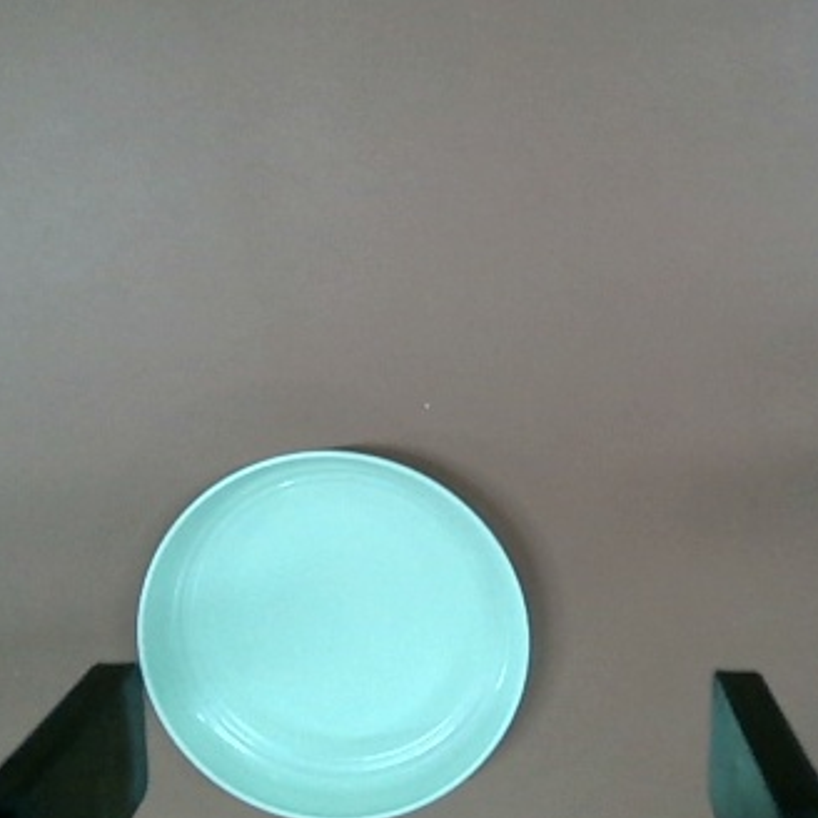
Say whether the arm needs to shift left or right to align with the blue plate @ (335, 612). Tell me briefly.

Hmm, left.

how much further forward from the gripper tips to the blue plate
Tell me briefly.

Looks like 333 mm.

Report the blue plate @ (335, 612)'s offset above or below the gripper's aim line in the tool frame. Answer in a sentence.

Move the gripper 123 mm down.

